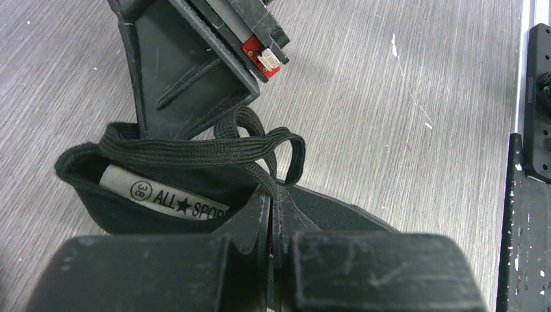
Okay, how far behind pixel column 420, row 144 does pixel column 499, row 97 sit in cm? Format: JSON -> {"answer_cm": 4.1}
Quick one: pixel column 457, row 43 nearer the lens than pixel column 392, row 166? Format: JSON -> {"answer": false}
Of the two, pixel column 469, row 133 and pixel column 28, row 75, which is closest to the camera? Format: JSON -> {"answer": "pixel column 28, row 75"}
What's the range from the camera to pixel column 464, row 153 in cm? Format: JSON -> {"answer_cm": 27.5}
